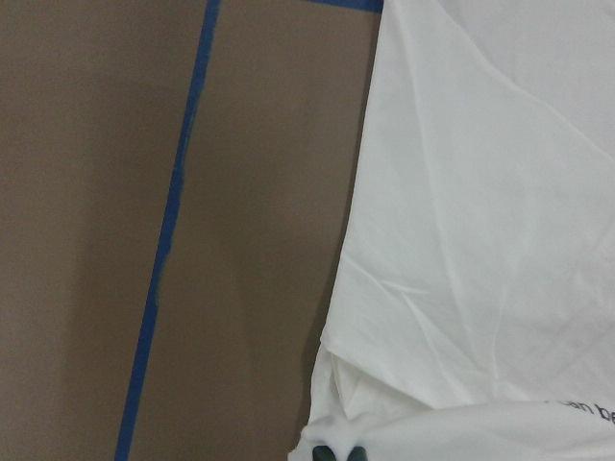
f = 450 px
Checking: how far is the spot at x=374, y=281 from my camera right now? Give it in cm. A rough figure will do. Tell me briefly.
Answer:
Measured from the camera, the spot at x=374, y=281 is 30 cm away.
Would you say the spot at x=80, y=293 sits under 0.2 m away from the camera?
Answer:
no
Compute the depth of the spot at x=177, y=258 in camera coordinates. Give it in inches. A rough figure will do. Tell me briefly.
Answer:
The range from the camera to the spot at x=177, y=258 is 13 in.
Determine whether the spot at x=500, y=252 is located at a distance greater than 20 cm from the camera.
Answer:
yes
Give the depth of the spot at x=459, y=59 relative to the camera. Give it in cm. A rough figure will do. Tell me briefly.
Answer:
The range from the camera to the spot at x=459, y=59 is 30 cm.
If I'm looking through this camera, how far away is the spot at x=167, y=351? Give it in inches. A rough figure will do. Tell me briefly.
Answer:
The depth of the spot at x=167, y=351 is 13 in.
